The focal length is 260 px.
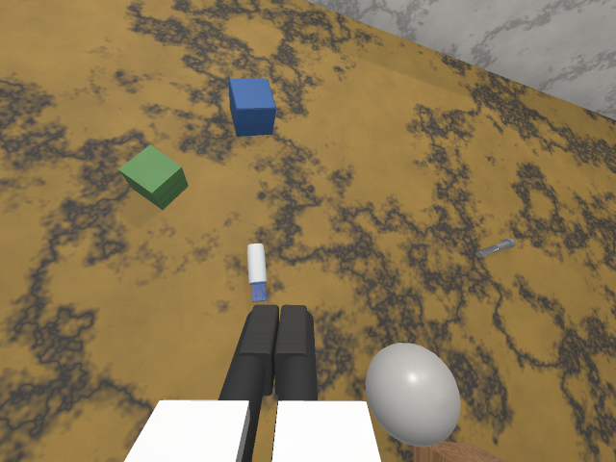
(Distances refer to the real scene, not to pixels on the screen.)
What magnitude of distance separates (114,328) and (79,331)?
0.02 metres

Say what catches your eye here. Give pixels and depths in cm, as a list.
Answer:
- cube [155,176]: 20.8 cm
- bolt [497,247]: 30.1 cm
- plug [257,271]: 22.0 cm
- ball [413,395]: 17.0 cm

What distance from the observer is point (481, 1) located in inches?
14.24

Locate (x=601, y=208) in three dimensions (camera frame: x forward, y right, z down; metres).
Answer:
(0.391, 0.441, -0.034)

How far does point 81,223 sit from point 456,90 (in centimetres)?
50.4

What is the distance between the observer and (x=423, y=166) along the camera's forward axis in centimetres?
33.0

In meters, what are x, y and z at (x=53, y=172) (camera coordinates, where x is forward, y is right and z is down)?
(0.221, -0.216, -0.049)

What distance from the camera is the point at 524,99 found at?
0.44 metres

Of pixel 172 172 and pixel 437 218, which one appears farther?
pixel 437 218

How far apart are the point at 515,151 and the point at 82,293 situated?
0.54 m

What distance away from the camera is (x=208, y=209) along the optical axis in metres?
0.24

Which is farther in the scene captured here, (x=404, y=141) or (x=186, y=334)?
(x=404, y=141)

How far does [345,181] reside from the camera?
0.959 ft

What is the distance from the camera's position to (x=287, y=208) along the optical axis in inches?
10.36

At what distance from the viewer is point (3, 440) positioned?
0.16m

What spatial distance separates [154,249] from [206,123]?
0.465 ft

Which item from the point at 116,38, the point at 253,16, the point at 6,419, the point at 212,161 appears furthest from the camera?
the point at 253,16

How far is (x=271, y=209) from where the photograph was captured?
10.19 inches
